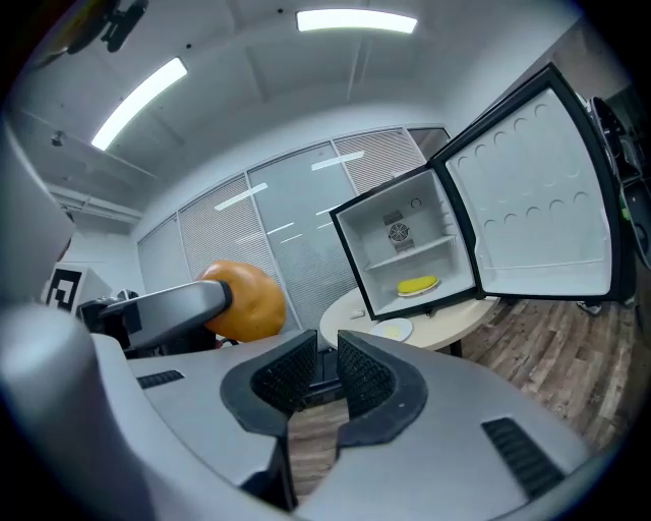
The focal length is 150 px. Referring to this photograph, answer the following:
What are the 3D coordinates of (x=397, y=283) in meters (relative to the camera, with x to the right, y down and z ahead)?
(0.322, 0.119, 0.673)

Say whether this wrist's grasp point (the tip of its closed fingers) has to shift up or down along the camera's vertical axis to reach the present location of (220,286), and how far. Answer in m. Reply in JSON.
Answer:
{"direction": "up", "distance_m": 0.033}

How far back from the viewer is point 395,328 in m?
0.46

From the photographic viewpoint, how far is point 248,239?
148.9 centimetres

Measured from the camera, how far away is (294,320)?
1483 mm

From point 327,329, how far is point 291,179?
1.49m

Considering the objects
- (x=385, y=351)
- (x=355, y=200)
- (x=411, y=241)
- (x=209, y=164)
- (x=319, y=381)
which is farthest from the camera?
(x=209, y=164)

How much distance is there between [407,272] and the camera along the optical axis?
2.134ft

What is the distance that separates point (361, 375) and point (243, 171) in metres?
2.01

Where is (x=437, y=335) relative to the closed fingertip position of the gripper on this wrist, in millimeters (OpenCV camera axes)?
(304, 156, 230)

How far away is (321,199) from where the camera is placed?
1.51m

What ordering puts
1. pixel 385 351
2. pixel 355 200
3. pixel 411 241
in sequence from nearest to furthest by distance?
pixel 385 351, pixel 355 200, pixel 411 241

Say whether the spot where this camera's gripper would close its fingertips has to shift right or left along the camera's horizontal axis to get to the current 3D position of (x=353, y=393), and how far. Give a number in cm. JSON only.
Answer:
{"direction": "right", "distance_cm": 2.4}

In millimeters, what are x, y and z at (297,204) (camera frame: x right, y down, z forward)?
(-309, -551, 1508)

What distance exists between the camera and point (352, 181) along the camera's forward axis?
151.1cm

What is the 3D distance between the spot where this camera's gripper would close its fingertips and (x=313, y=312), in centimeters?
147.7

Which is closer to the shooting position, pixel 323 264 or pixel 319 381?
pixel 319 381

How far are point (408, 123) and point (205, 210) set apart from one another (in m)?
2.77

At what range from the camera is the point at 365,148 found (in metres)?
1.52

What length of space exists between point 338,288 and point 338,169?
125.6 cm

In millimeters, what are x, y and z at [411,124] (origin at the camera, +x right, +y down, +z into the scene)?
(1100, -1754, 1495)

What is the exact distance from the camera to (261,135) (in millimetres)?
1508

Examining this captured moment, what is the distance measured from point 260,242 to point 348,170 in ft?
3.93

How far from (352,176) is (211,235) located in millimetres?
1694

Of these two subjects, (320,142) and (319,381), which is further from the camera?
(320,142)

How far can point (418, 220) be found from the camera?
0.60 meters

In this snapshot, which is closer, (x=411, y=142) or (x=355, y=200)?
(x=355, y=200)
